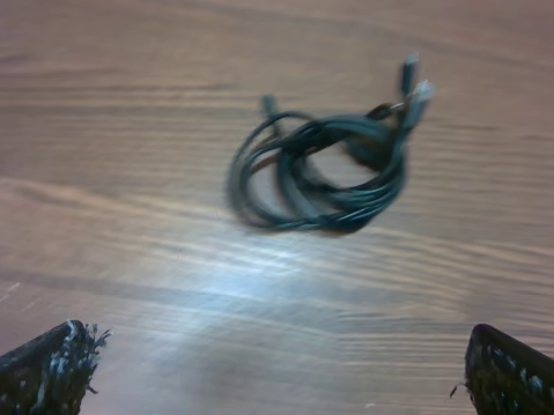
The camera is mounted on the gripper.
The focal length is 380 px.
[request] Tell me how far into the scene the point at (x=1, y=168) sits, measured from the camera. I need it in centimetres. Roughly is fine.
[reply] 32
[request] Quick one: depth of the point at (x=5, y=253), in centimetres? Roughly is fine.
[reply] 30
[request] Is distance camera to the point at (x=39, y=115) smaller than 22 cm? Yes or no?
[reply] No
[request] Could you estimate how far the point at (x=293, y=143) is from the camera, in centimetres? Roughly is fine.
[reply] 33
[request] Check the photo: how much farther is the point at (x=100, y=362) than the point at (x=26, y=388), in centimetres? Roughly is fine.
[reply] 21
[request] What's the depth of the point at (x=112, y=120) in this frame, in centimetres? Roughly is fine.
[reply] 34
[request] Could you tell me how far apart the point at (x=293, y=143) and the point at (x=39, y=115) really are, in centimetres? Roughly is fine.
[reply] 22
